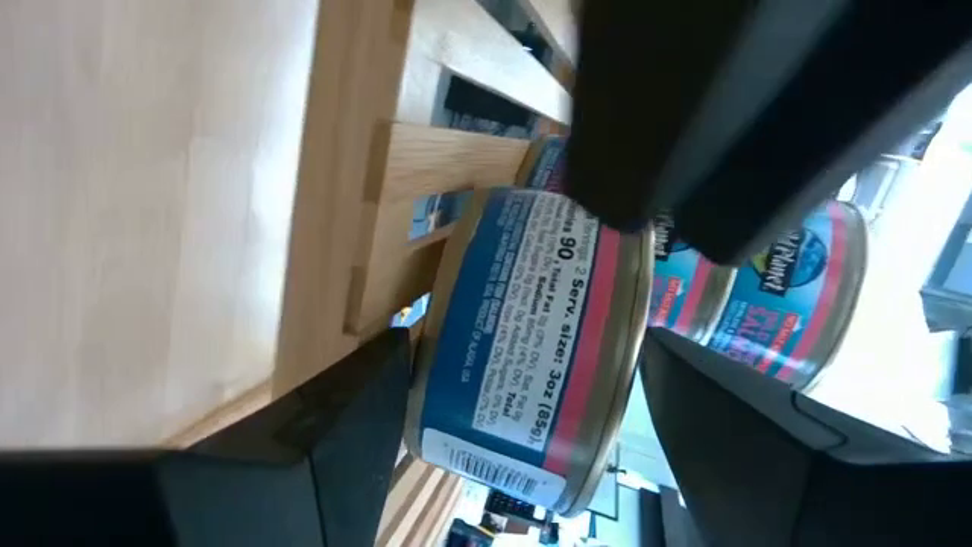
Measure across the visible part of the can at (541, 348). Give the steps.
True size ≈ 4.3 cm
Edge pixels: (429, 315), (632, 375)
Size in the image = √((632 - 429)² + (375 - 315)²) = 212 px
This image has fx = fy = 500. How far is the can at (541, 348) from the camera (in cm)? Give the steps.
Distance from the camera = focal length × true size / size in the image = 500 × 4.3 / 212 = 10.1 cm
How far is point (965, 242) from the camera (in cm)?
232.6
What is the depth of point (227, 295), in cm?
31.0
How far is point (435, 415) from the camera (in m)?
0.10
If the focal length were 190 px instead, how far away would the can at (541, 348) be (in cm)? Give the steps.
Distance from the camera = focal length × true size / size in the image = 190 × 4.3 / 212 = 3.9 cm
